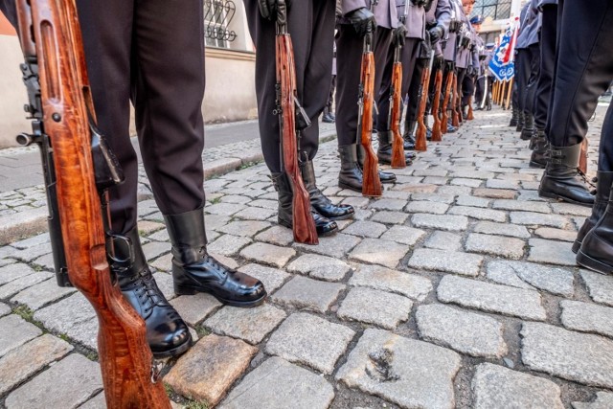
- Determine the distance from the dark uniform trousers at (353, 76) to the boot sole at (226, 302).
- About 145.7 cm.
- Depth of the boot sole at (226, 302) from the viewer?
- About 118.4 cm.
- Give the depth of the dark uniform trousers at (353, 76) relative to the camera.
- About 221.3 cm.
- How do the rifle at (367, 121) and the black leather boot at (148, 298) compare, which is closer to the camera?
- The black leather boot.
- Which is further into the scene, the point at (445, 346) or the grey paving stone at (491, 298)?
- The grey paving stone at (491, 298).
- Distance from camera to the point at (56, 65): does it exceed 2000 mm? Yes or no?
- No.
